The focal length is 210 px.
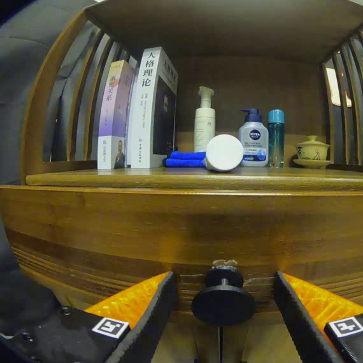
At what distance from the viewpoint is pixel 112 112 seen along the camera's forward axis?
0.334 meters

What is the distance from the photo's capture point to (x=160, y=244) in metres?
0.141

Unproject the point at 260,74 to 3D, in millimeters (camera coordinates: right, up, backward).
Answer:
(191, 337, -466)

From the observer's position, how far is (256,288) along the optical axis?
0.129 m

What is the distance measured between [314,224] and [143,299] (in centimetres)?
12.4

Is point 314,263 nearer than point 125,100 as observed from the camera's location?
Yes

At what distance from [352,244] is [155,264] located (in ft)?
0.497

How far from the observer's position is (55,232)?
0.166 m

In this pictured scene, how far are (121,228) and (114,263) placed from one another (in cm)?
3.8

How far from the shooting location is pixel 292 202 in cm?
11.8

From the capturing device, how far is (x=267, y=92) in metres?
0.466

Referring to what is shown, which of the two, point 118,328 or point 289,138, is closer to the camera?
point 118,328

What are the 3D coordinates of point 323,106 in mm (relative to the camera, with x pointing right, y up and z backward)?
(363, 243, -429)

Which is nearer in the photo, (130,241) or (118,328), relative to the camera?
(118,328)

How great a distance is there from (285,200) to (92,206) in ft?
0.455

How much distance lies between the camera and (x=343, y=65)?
30.4 centimetres

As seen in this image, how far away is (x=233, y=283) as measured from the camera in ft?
0.399
